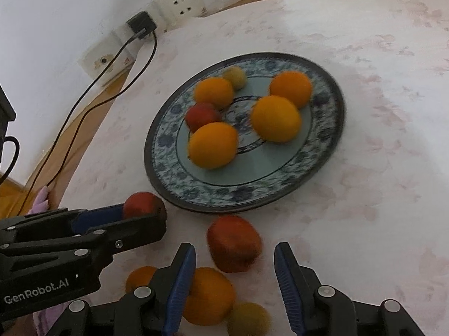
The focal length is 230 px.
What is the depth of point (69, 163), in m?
0.302
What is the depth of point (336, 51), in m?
0.201
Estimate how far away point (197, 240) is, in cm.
16.1
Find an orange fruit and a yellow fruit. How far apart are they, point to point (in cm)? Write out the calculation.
Orange fruit: pixel (292, 84), depth ≈ 15.6 cm
Yellow fruit: pixel (275, 119), depth ≈ 14.5 cm
Offset in the image plane ≈ 3.7 cm
Depth offset = 15.6 − 14.5 = 1.1 cm
Distance = √(offset in the image plane² + depth offset²) = √(3.7² + 1.1²) = 3.9 cm
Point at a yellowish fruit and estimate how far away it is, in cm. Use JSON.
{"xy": [249, 323], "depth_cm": 10.6}
